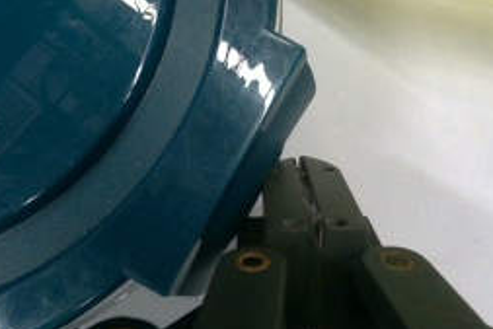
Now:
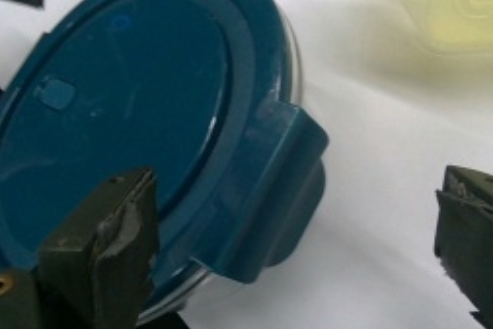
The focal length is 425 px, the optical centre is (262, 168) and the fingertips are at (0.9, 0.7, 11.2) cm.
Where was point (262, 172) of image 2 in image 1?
[242, 144]
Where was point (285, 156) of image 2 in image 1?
[270, 119]
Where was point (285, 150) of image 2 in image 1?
[273, 111]
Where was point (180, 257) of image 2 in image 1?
[101, 271]
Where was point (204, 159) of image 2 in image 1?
[130, 111]
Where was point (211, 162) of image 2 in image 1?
[144, 117]
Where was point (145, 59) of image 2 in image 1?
out of view
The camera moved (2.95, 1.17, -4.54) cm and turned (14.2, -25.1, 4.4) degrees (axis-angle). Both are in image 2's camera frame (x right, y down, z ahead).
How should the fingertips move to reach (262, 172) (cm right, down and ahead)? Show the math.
Match in image 1: (242, 144)
Lens distortion: small
Without the rotation = (242, 144) rotated by (-14.2, 25.1, -4.4) degrees = (442, 248)
Disparity in x = 442 − 262 = 180 px
Pixels from centre = 442 − 262 = 180 px
Depth = (focal length × move right − pixels from centre × move ahead) ÷ disparity = (425 × 2.95 − 180 × (-4.54)) ÷ 180 = (1253.75 − (-817.2)) ÷ 180 = 2070.95 ÷ 180 = 11.5 cm
Right of the camera = (x − centre x) × depth ÷ focal length = (262 − 262) × 11.5 ÷ 425 = 0.0 cm
Down from the camera = (y − centre y) × depth ÷ focal length = (172 − 168) × 11.5 ÷ 425 = 0.1 cm
From the fingertips = (right, down, depth) − fingertips = (0.0, 0.1, 11.5) − (0.9, 0.7, 11.2) = (-0.9, -0.6, 0.3) cm
Would closing now pinch that exact spot? yes
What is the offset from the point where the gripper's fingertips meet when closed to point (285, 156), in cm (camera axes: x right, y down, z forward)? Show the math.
Match in image 1: (270, 119)
Lens distortion: small
Without the rotation = (270, 119) rotated by (-14.2, 25.1, -4.4) degrees = (472, 219)
Disparity in x = 472 − 285 = 187 px
Pixels from centre = 472 − 262 = 210 px
Depth = (focal length × move right − pixels from centre × move ahead) ÷ disparity = (425 × 2.95 − 210 × (-4.54)) ÷ 187 = (1253.75 − (-953.4)) ÷ 187 = 2207.15 ÷ 187 = 11.8 cm
Right of the camera = (x − centre x) × depth ÷ focal length = (285 − 262) × 11.8 ÷ 425 = 0.6 cm
Down from the camera = (y − centre y) × depth ÷ focal length = (156 − 168) × 11.8 ÷ 425 = -0.3 cm
From the fingertips = (right, down, depth) − fingertips = (0.6, -0.3, 11.8) − (0.9, 0.7, 11.2) = (-0.3, -1.0, 0.6) cm
Would closing now pinch that exact spot? maybe
